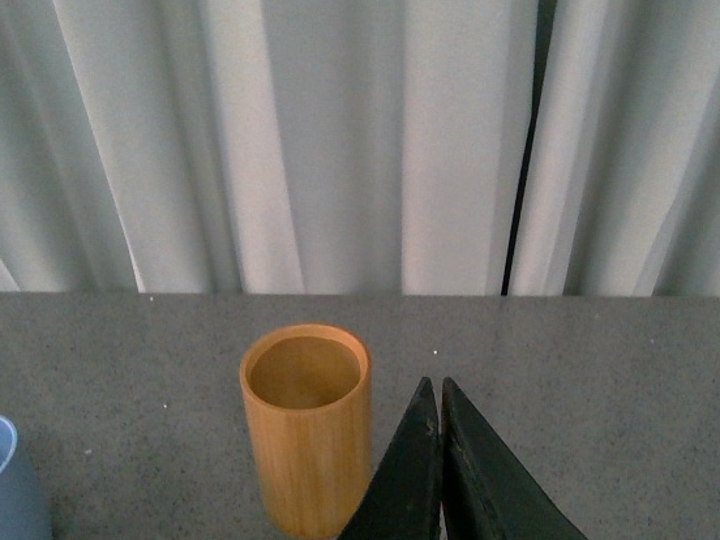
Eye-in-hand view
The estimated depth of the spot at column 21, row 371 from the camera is 51.4 centimetres.
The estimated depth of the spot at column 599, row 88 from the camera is 48.4 centimetres.
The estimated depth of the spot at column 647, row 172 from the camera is 53.2 centimetres.
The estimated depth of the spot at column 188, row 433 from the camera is 44.3 centimetres.
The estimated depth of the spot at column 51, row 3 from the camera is 45.8 centimetres.
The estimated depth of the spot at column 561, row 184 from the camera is 52.8 centimetres.
